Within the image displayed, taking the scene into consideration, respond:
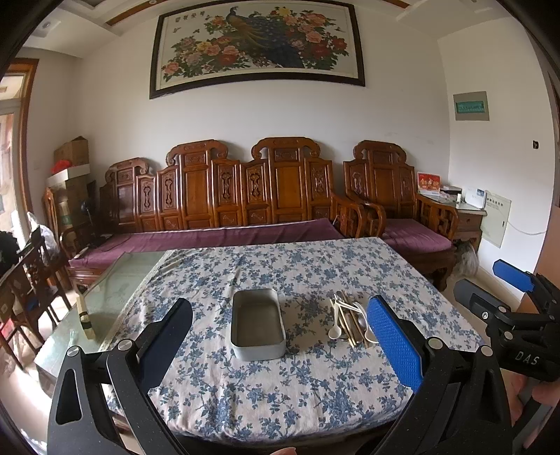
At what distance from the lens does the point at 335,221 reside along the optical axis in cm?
150.7

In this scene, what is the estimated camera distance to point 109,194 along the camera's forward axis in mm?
1482

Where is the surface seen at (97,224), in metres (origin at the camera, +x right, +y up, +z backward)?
(-1.607, 0.124, -1.385)

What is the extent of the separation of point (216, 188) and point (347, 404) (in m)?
1.548

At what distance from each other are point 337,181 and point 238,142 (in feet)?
2.765

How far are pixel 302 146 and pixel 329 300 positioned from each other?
4.131ft

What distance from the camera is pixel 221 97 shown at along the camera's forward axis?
1.377 meters

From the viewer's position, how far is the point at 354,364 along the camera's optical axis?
398 mm

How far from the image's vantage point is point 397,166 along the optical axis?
157.3cm

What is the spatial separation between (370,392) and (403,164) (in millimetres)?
1803

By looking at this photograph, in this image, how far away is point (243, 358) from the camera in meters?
0.418

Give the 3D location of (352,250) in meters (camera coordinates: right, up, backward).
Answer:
(0.320, -0.054, -0.913)

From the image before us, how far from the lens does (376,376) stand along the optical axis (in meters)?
0.357

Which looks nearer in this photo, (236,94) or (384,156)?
(236,94)

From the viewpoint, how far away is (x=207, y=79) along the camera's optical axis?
1290 millimetres

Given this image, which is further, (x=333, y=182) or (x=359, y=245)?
(x=333, y=182)

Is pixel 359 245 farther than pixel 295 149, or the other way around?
pixel 295 149

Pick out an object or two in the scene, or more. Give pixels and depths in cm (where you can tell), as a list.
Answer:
- small cream block (85, 316)
- wooden chair (25, 280)
- empty grey metal tin (257, 323): 53.2 cm
- carved wooden sofa (228, 195): 156.3 cm
- blue floral tablecloth (280, 391): 34.9 cm
